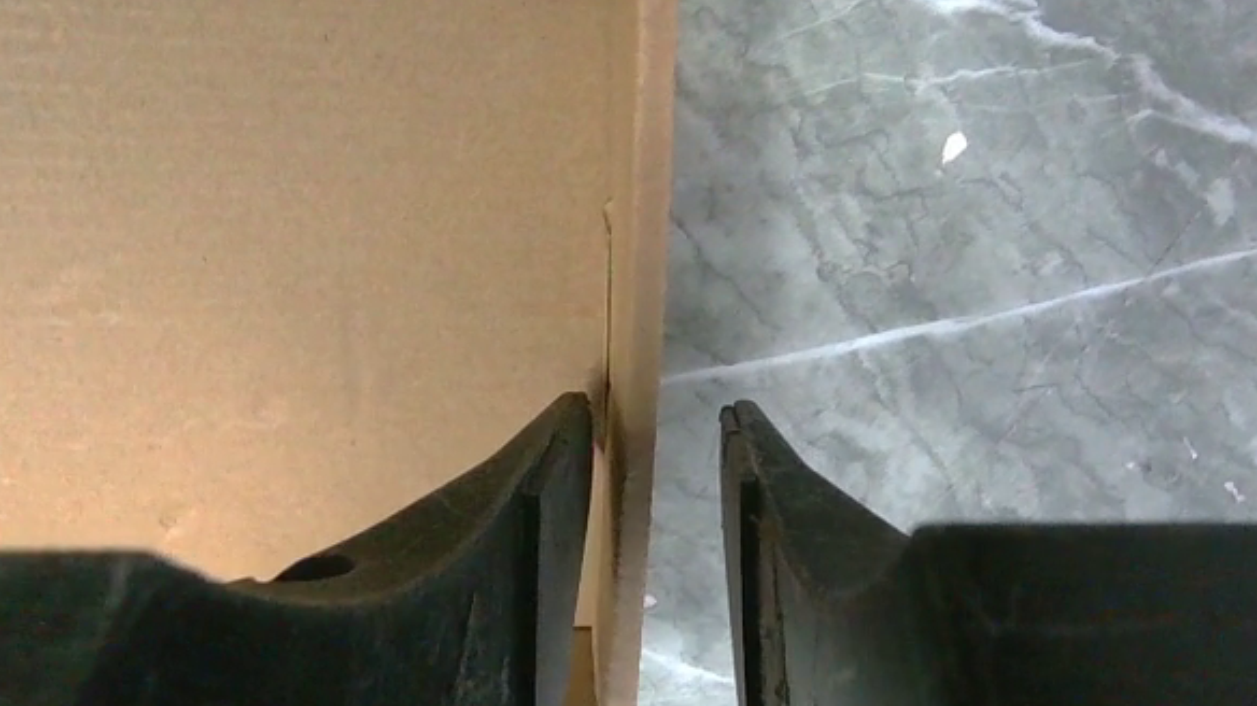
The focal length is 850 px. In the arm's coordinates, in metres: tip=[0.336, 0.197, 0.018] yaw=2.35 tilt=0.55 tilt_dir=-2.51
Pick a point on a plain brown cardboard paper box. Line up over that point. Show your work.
Plain brown cardboard paper box: at (332, 59)
Going straight down, the gripper lands at: (668, 383)
Error right in the image ≈ -0.053 m
Error up in the image ≈ 0.059 m
Image right, in the arm's axes = (cos(yaw), sin(yaw)) = (cos(2.35), sin(2.35)) = (-0.703, 0.711)
Image up, in the arm's axes = (-sin(yaw), cos(yaw)) = (-0.711, -0.703)
Move = error right × image right + error up × image up = -0.053 × (-0.703, 0.711) + 0.059 × (-0.711, -0.703) = (-0.005, -0.079) m
New position = tip + move = (0.336, 0.197) + (-0.005, -0.079) = (0.331, 0.118) m
Length of the move = √((-0.005)² + (-0.079)²) = 0.079 m
Lined up already (within 0.02 m)? 0.079 ≥ 0.02, so no
